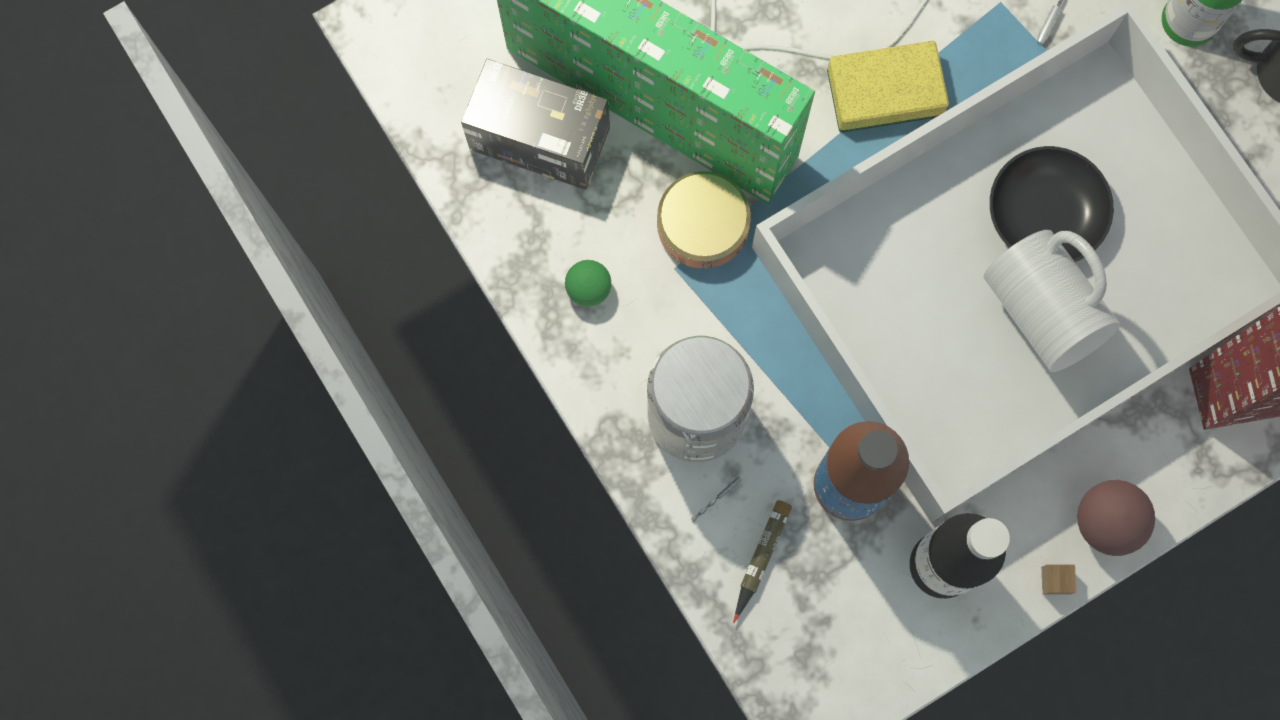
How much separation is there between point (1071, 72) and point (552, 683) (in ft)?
2.612

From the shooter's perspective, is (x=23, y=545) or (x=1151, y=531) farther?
(x=23, y=545)

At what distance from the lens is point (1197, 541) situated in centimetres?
238.2

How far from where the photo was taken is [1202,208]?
1.693 m

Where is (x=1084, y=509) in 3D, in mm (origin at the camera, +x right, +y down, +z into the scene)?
(387, 130, 1596)

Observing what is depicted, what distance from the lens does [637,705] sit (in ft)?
7.689

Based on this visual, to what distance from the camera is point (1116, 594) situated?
2.369 meters

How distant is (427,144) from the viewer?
5.625 feet

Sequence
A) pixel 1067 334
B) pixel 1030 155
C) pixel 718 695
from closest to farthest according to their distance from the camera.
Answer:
pixel 1067 334 → pixel 1030 155 → pixel 718 695

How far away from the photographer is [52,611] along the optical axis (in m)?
2.372

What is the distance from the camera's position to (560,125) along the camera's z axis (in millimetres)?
1634

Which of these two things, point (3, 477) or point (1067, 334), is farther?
point (3, 477)

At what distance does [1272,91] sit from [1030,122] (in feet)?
0.746

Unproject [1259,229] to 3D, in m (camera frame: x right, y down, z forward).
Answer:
(0.560, -0.118, 1.655)

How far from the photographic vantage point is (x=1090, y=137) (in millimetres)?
1707

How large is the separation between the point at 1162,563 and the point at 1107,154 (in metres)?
0.848

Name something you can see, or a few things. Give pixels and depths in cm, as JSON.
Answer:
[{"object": "box", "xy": [536, 123], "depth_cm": 163.4}]

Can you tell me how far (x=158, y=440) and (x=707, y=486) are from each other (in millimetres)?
1036
